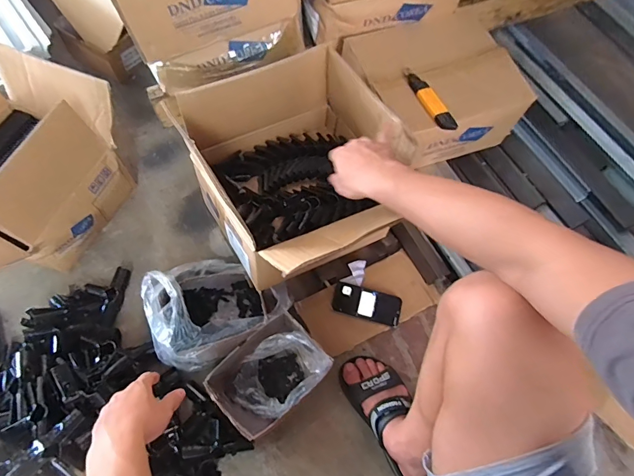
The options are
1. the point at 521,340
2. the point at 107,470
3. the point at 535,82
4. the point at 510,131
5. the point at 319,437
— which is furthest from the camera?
the point at 535,82

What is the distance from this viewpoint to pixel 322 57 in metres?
0.799

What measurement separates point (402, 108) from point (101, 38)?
0.854 meters

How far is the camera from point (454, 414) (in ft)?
1.513

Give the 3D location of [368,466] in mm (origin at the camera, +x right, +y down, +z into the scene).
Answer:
(95, 431, 716)

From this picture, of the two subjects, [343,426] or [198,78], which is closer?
[343,426]

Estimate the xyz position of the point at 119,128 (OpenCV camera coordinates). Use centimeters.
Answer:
(-55.4, -30.0, 110.9)

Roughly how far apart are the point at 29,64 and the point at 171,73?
0.291 metres

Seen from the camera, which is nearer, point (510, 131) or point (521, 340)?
point (521, 340)

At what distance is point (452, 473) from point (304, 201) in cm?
50.3

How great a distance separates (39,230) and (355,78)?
0.680 metres

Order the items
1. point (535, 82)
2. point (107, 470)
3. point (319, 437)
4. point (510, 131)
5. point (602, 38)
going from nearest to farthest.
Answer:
point (107, 470) → point (319, 437) → point (510, 131) → point (535, 82) → point (602, 38)

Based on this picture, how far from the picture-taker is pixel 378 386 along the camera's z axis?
732 millimetres

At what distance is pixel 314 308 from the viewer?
0.849m

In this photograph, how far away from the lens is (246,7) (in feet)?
2.568

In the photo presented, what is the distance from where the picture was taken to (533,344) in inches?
15.61

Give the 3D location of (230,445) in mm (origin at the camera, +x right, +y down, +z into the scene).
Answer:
(-163, 386, 690)

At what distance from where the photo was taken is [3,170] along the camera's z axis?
2.311 ft

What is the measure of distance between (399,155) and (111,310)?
0.664m

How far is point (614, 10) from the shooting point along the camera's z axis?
1.305 meters

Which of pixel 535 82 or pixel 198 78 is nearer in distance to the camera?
pixel 198 78

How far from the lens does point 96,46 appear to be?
1.119 metres

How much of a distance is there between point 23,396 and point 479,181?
1.016 metres
